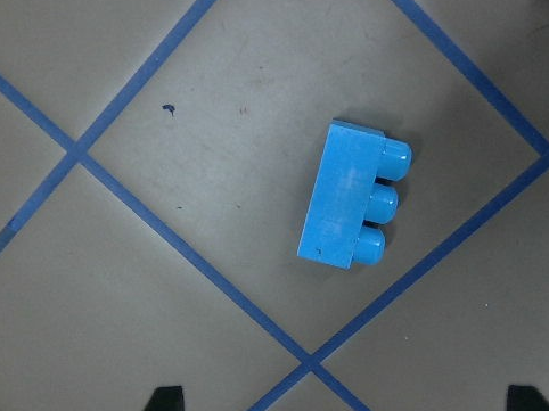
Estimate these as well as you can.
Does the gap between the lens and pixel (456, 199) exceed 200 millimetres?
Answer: Yes.
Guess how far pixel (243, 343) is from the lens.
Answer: 422 millimetres.
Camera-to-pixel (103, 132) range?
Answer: 391 millimetres.
